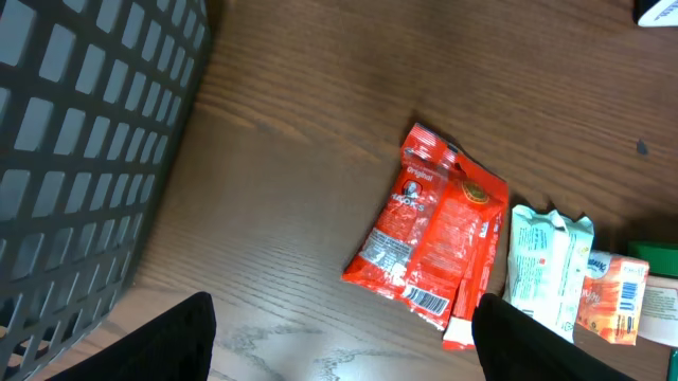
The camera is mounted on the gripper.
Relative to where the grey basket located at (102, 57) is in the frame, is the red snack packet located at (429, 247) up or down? Down.
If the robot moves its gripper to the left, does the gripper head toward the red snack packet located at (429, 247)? No.
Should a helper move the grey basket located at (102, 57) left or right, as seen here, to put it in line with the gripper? Right.
